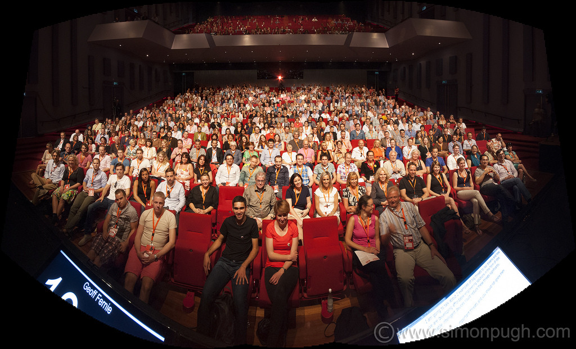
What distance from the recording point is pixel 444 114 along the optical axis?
4016 millimetres

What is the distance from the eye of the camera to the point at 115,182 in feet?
11.5

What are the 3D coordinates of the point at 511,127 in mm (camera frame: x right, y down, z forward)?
(2613, -552, 3387)

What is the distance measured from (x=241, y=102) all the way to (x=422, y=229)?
10987 mm

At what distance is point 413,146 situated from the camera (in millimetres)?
4176

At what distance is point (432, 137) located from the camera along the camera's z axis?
13.4 feet

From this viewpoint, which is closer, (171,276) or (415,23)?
(171,276)

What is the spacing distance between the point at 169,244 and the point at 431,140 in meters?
3.64

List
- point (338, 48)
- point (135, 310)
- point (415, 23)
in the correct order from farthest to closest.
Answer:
point (338, 48) → point (415, 23) → point (135, 310)

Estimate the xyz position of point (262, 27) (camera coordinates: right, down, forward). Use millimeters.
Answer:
(-1117, -6554, 12938)

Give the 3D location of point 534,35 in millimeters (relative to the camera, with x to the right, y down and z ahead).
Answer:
(2590, -1465, 3043)

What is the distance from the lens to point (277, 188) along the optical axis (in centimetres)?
439

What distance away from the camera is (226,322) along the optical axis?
2756 millimetres

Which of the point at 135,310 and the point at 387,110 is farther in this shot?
the point at 387,110

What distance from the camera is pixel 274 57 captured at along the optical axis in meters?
16.4

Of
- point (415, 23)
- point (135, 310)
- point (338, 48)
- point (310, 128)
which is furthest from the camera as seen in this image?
point (338, 48)

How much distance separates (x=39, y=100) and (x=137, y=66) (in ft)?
5.05

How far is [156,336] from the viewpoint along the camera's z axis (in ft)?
8.78

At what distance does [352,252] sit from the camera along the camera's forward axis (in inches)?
121

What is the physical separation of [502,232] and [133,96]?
4.95 meters

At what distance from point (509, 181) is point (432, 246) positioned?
3.90ft

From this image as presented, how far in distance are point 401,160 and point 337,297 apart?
2309 mm

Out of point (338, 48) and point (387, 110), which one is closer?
point (387, 110)
